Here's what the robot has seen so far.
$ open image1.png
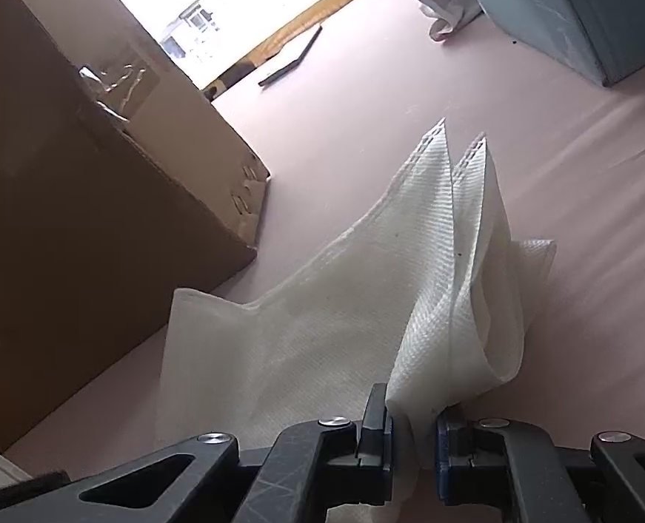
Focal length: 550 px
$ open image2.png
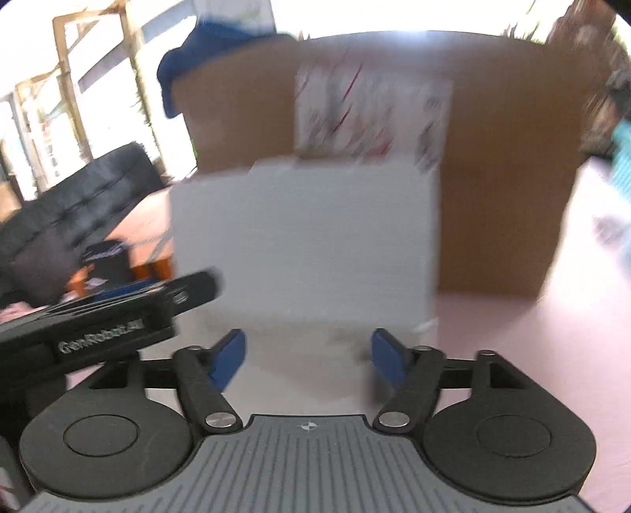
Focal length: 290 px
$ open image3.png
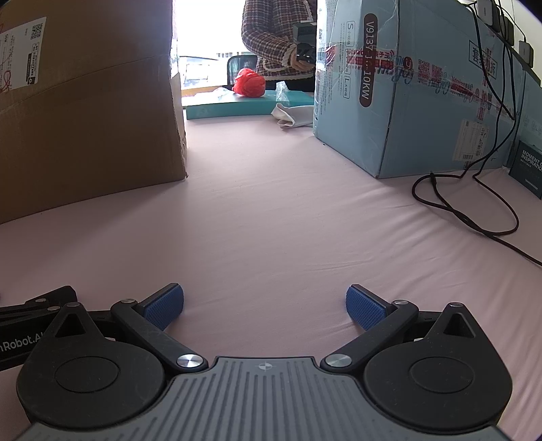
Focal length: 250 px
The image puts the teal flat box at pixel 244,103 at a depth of 508 mm.
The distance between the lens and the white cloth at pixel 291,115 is 449 mm.
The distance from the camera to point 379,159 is 270 mm.
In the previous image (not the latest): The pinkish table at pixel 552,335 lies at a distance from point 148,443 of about 355 mm.
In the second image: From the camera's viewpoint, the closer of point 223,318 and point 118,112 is point 223,318.
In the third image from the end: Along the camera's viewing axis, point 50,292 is 356 mm out.
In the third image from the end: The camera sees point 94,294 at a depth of 359 mm.
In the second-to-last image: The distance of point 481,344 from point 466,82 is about 240 mm.
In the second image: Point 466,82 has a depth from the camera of 163 mm.
